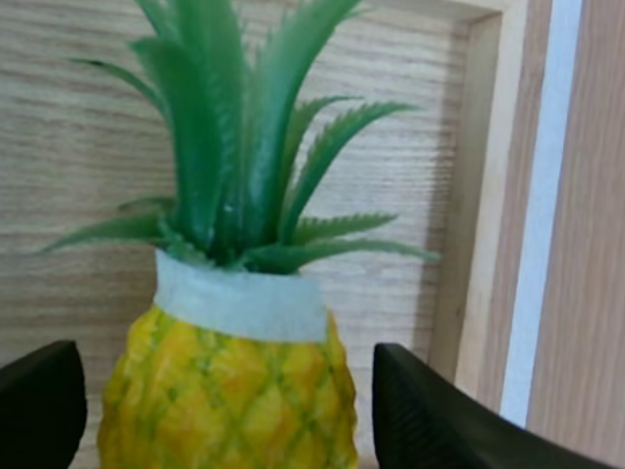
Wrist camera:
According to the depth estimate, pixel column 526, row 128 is 7.1 in from the camera.
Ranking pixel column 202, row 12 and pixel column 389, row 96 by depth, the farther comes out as pixel column 389, row 96.
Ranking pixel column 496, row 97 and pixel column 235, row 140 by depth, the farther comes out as pixel column 496, row 97.
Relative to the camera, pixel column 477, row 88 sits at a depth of 6.0 in.
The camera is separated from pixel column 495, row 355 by 7.5 in.
